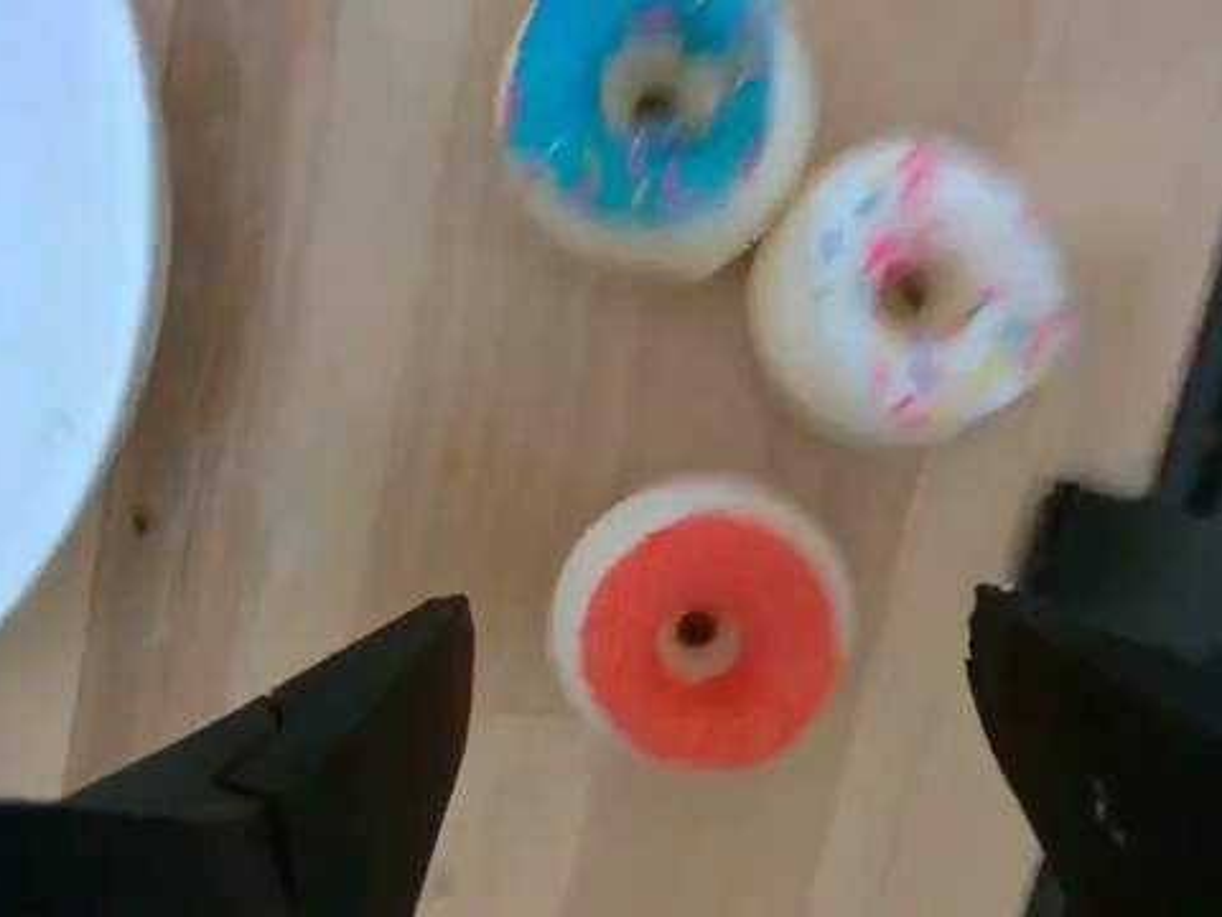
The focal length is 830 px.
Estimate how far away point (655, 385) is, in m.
0.144
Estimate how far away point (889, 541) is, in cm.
15.1
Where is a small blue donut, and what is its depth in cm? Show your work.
Position in the image: (640, 177)
Endpoints: (500, 113), (767, 113)
Apparent size = 767 - 500 = 267 px
Physical size ≈ 3.9 cm
Distance from the camera = focal length · physical size / apparent size = 830 · 3.9 / 267 = 12.1 cm
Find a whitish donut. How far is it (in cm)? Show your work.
Position in the image: (912, 309)
Endpoints: (769, 374), (1032, 214)
Apparent size = √((1032 - 769)² + (374 - 214)²) = 308 px
Physical size ≈ 4.7 cm
Distance from the camera = focal length · physical size / apparent size = 830 · 4.7 / 308 = 12.7 cm
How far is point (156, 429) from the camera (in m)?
0.138
